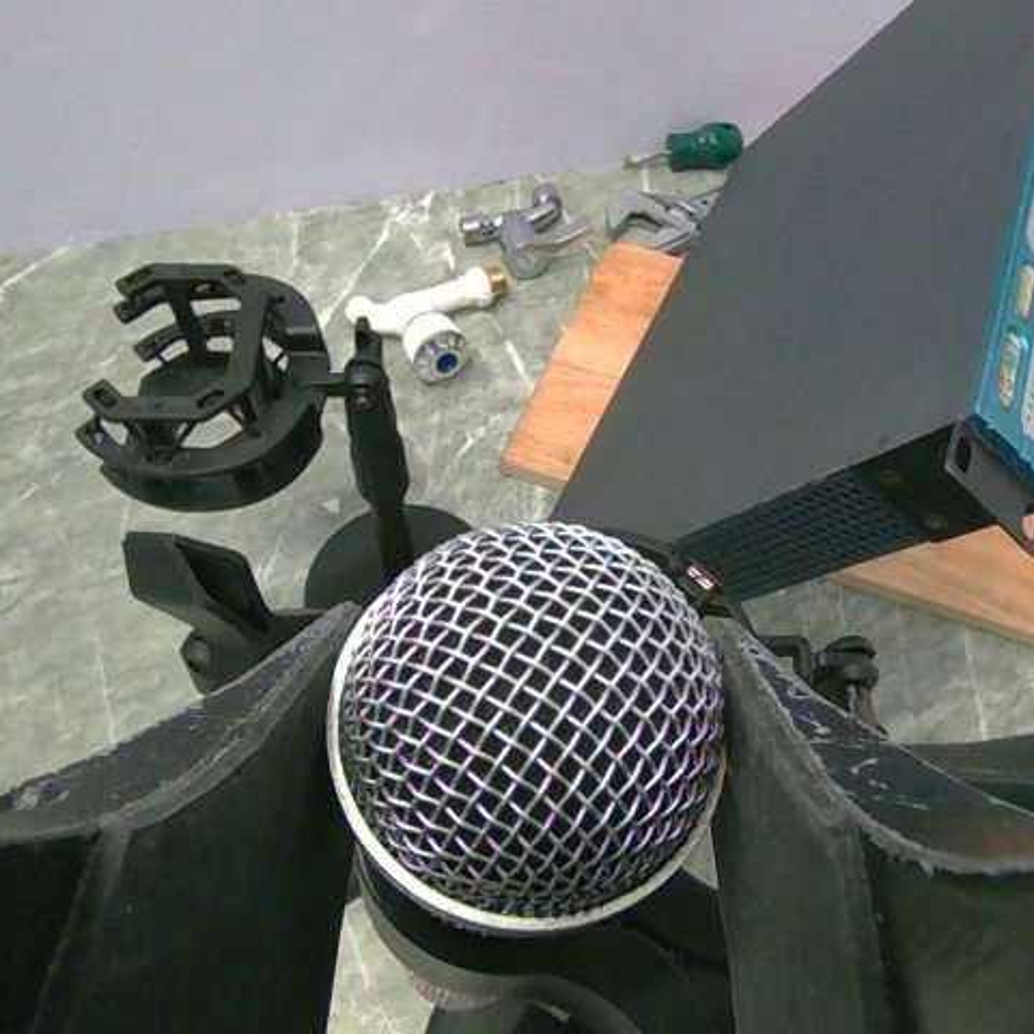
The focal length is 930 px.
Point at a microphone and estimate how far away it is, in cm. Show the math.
Position in the image: (526, 722)
Opposite edges: (528, 524), (528, 929)
Size in the image = 929 − 524 = 405 px
Actual size ≈ 5.2 cm
Distance from the camera = focal length × actual size / size in the image = 930 × 5.2 / 405 = 11.9 cm
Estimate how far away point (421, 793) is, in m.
0.110
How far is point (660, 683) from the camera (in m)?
0.117
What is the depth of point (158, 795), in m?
0.076
